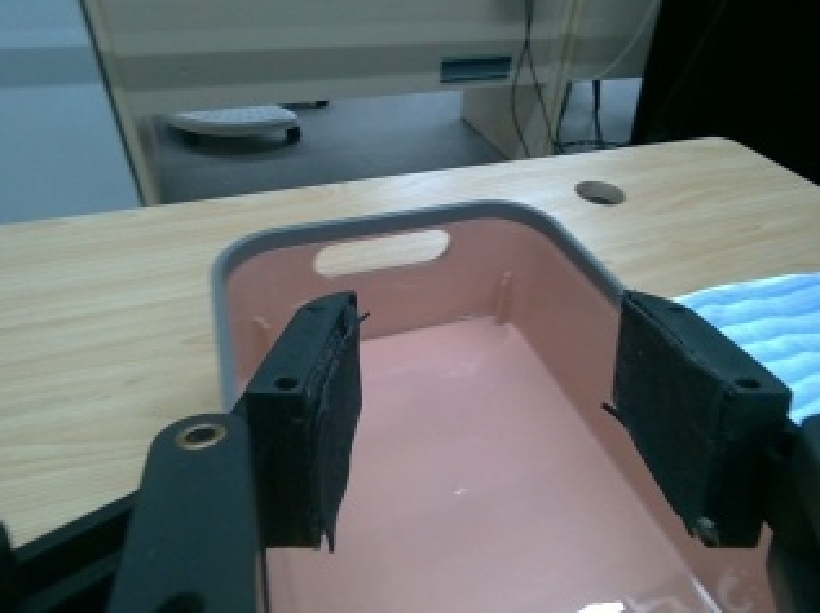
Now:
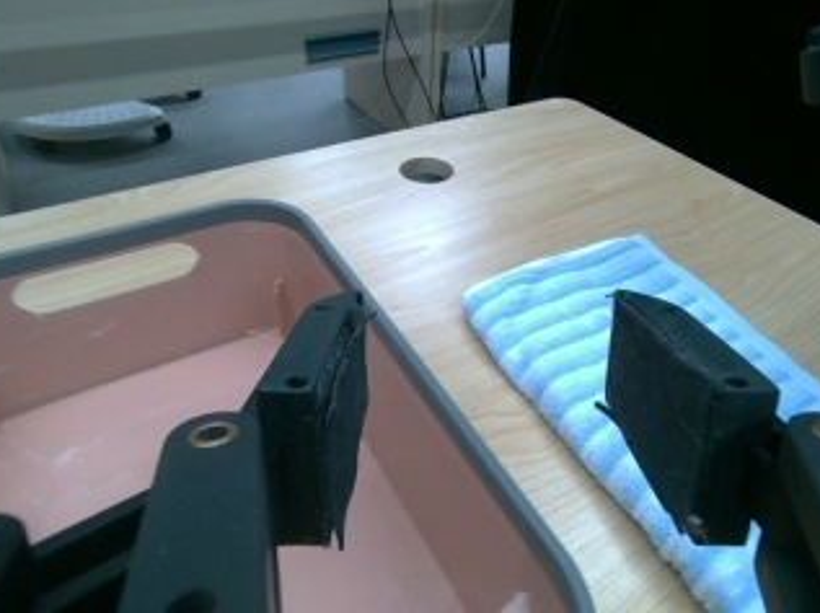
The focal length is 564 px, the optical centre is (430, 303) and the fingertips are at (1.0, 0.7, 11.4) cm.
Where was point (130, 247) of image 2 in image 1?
[403, 229]
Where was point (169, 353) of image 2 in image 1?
[402, 324]
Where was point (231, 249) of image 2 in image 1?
[477, 241]
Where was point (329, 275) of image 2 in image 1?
[578, 274]
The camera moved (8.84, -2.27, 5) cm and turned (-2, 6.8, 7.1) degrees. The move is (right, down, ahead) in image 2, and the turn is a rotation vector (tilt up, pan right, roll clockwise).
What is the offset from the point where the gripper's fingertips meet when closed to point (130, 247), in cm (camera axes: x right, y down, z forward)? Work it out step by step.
In image 1: (403, 229)
Lens distortion: small
Without the rotation = (403, 229) rotated by (2, -6.8, -7.1) degrees = (325, 216)
Parallax in x = 325 − 130 = 195 px
Pixels from centre = 325 − 430 = -105 px
Depth = (focal length × move right − pixels from centre × move ahead) ÷ parallax = (564 × 8.84 − (-105) × 5) ÷ 195 = (4985.76 − (-525)) ÷ 195 = 5510.76 ÷ 195 = 28.3 cm
Right of the camera = (x − centre x) × depth ÷ focal length = (130 − 430) × 28.3 ÷ 564 = -15.1 cm
Down from the camera = (y − centre y) × depth ÷ focal length = (247 − 303) × 28.3 ÷ 564 = -2.8 cm
From the fingertips = (right, down, depth) − fingertips = (-15.1, -2.8, 28.3) − (1.0, 0.7, 11.4) = (-16.1, -3.5, 16.9) cm
Is that point where the fingertips would close? no
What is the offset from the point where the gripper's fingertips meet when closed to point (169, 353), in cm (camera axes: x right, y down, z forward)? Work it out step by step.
In image 1: (402, 324)
Lens distortion: small
Without the rotation = (402, 324) rotated by (2, -6.8, -7.1) degrees = (336, 312)
Parallax in x = 336 − 169 = 167 px
Pixels from centre = 336 − 430 = -94 px
Depth = (focal length × move right − pixels from centre × move ahead) ÷ parallax = (564 × 8.84 − (-94) × 5) ÷ 167 = (4985.76 − (-470)) ÷ 167 = 5455.76 ÷ 167 = 32.7 cm
Right of the camera = (x − centre x) × depth ÷ focal length = (169 − 430) × 32.7 ÷ 564 = -15.1 cm
Down from the camera = (y − centre y) × depth ÷ focal length = (353 − 303) × 32.7 ÷ 564 = 2.9 cm
From the fingertips = (right, down, depth) − fingertips = (-15.1, 2.9, 32.7) − (1.0, 0.7, 11.4) = (-16.1, 2.2, 21.3) cm
Is that point where the fingertips would close? no
